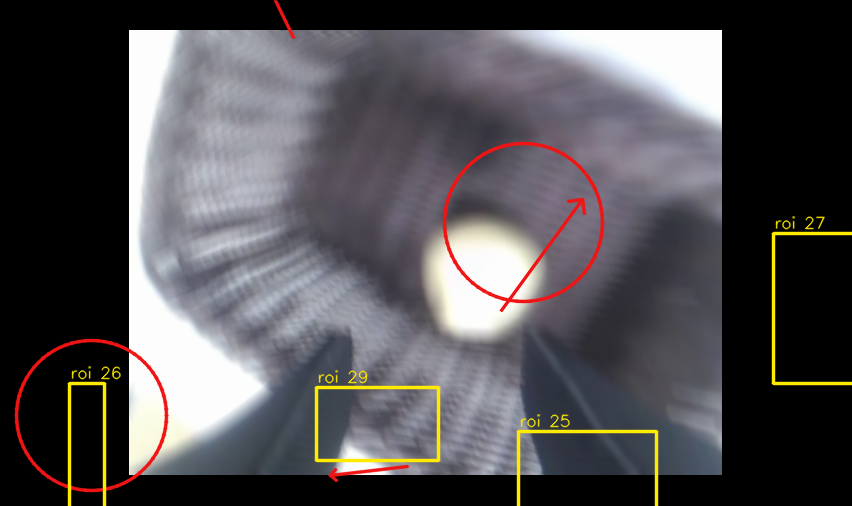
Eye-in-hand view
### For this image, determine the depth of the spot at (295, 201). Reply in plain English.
That's 28.8 centimetres.

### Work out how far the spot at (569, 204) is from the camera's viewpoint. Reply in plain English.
Maybe 24.1 centimetres.

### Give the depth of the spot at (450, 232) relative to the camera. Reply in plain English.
About 26.3 centimetres.

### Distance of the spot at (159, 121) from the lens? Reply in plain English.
21.5 centimetres.

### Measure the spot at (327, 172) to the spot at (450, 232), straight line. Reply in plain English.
8.3 centimetres or so.

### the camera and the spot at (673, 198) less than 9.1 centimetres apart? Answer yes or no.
No

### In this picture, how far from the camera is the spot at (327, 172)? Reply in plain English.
Somewhere near 28.2 centimetres.

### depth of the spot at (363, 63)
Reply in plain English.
I'd estimate 26.0 centimetres.

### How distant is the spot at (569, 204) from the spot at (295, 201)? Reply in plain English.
It's about 15.9 centimetres.

